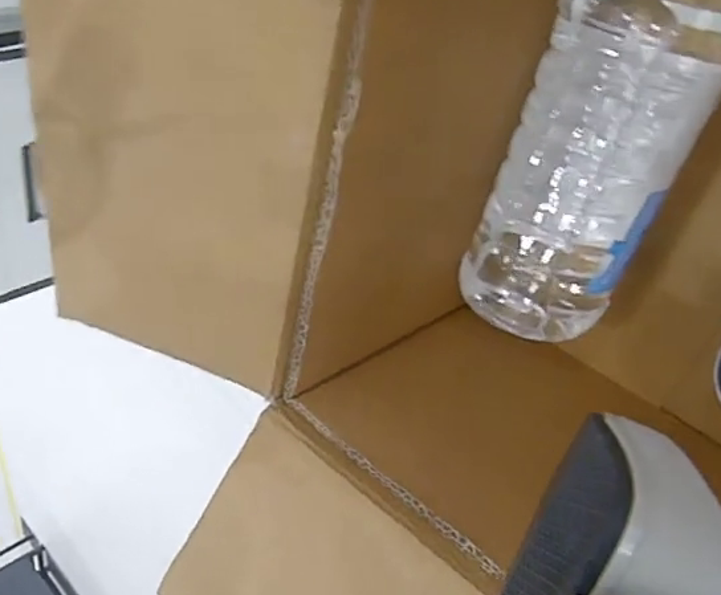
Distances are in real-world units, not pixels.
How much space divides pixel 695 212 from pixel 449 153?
113 mm

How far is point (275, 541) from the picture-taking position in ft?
0.91

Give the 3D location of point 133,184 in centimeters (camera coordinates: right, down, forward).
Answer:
(-9.3, -4.4, 26.4)

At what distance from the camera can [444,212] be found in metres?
0.31

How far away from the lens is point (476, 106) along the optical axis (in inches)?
11.13

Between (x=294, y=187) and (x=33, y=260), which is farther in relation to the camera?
(x=33, y=260)

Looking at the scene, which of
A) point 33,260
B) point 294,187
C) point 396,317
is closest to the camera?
point 294,187

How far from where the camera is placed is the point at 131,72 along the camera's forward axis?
23.9 cm

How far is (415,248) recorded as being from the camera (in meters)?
0.31

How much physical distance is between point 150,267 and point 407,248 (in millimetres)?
115

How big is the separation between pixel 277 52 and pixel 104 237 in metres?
0.12

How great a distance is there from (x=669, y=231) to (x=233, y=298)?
19.9cm

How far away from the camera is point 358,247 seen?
271mm

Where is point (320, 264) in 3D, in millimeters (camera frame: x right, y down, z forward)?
(-16, -9, 256)

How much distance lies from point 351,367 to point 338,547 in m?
0.09

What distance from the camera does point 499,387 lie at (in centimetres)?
33.3

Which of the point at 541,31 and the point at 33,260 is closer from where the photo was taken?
the point at 541,31

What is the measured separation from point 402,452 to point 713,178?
17.5 centimetres

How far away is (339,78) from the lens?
0.716 feet

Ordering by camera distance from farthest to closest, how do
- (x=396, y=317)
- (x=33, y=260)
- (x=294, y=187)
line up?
1. (x=33, y=260)
2. (x=396, y=317)
3. (x=294, y=187)

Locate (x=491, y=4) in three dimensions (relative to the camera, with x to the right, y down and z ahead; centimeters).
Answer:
(4.5, -10.1, 25.6)

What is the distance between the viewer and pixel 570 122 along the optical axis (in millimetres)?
276
